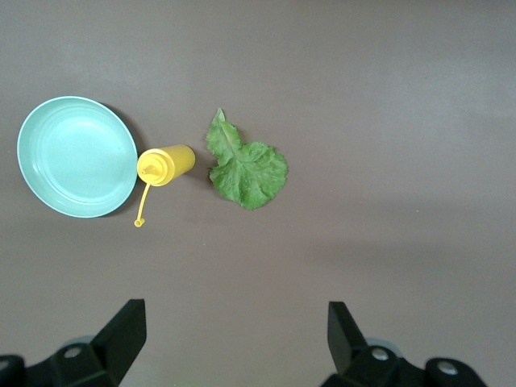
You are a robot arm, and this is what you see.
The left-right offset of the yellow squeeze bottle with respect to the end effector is 4 in to the left.
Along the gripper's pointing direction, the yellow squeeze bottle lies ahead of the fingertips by 9 in.
